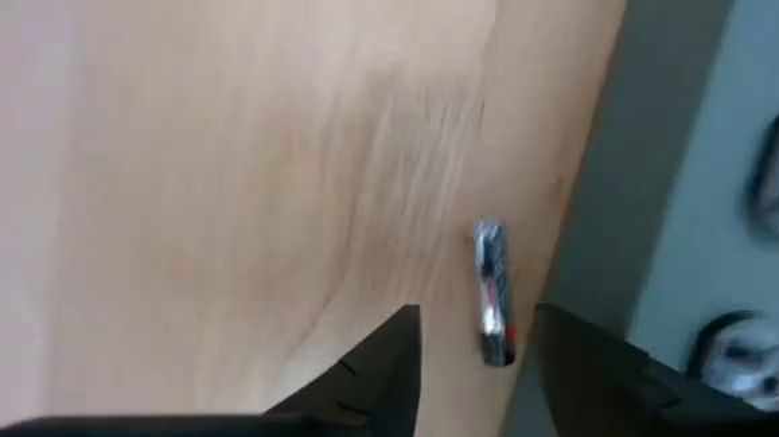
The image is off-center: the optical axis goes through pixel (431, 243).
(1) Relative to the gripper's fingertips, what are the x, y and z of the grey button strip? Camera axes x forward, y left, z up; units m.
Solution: -0.019, -0.040, 0.027
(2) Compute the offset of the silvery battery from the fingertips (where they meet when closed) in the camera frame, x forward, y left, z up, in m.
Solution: 0.017, -0.007, 0.004
